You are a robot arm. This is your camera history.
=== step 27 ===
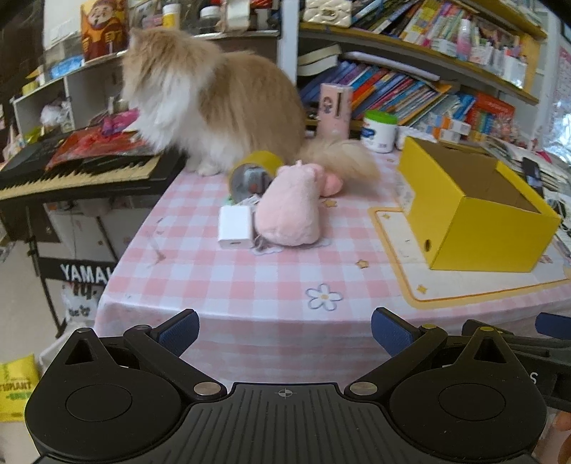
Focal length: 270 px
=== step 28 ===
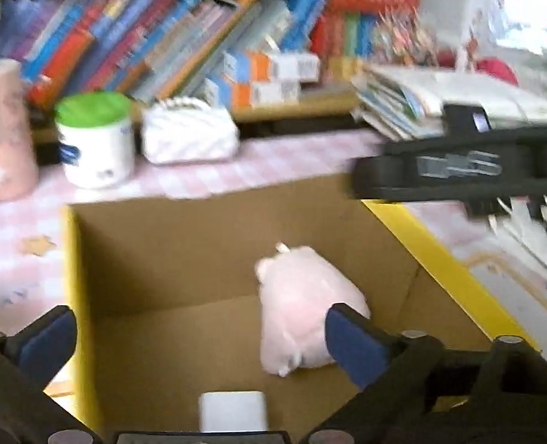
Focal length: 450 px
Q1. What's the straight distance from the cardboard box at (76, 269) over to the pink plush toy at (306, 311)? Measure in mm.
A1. About 154 millimetres.

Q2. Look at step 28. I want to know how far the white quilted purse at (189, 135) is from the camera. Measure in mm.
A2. About 570 millimetres.

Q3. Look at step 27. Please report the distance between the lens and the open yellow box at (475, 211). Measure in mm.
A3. About 262 millimetres.

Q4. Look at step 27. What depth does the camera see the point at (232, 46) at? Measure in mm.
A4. About 774 millimetres.

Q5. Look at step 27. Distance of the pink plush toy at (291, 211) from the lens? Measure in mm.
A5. About 310 millimetres.

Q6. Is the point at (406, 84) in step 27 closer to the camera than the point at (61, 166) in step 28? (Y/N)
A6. N.

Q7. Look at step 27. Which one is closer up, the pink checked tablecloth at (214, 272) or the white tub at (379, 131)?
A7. The pink checked tablecloth.

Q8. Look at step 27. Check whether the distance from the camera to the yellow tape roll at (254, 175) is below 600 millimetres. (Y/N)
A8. Y.

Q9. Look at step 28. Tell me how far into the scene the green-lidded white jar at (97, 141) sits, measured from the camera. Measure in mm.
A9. About 489 millimetres.

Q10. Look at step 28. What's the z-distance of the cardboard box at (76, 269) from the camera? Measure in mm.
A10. About 249 millimetres.

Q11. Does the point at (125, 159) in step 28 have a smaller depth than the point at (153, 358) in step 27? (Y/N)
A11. N.

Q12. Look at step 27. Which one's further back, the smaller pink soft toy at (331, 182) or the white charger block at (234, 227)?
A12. The smaller pink soft toy.

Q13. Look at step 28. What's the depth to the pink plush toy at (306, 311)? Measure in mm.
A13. About 303 millimetres.

